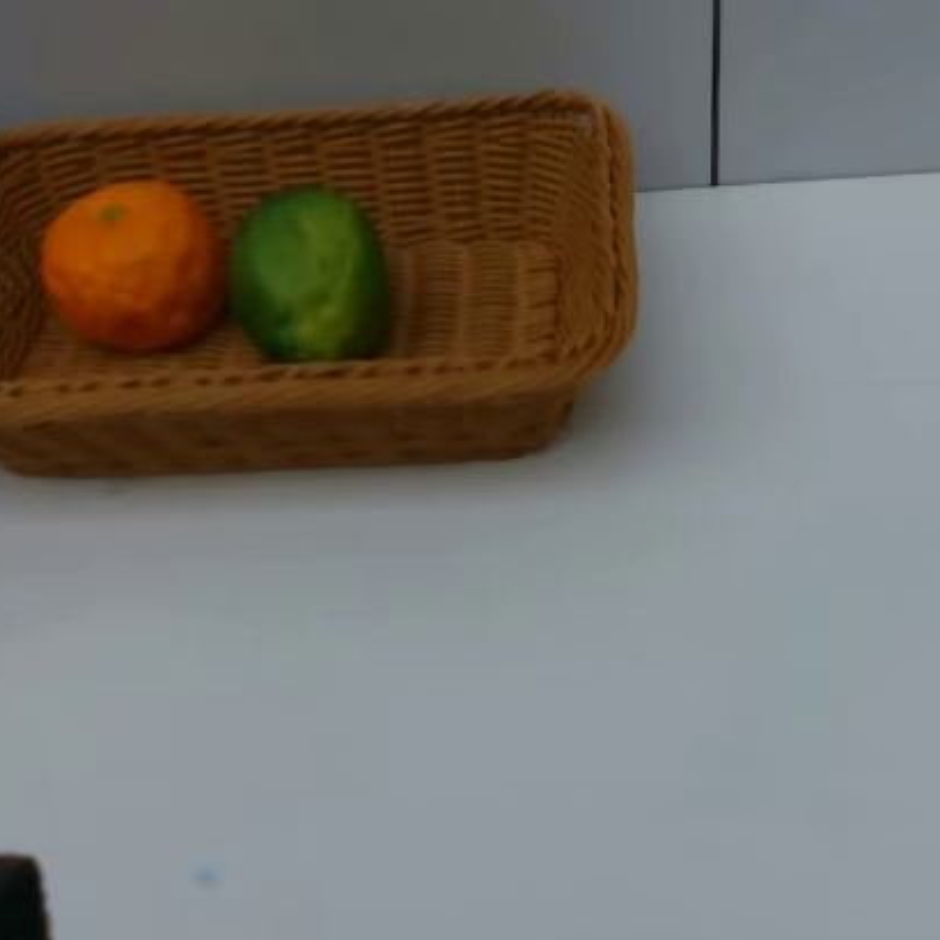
If someone assumed the tan basket at x=498, y=200 was exactly as large as the fruit at x=131, y=253, would they underestimate or overestimate the size of the tan basket at x=498, y=200?
Underestimate
Claim one: the fruit at x=131, y=253 is bigger than the tan basket at x=498, y=200. Claim two: the tan basket at x=498, y=200 is bigger than the fruit at x=131, y=253. Which claim is false, claim two or claim one?
Claim one
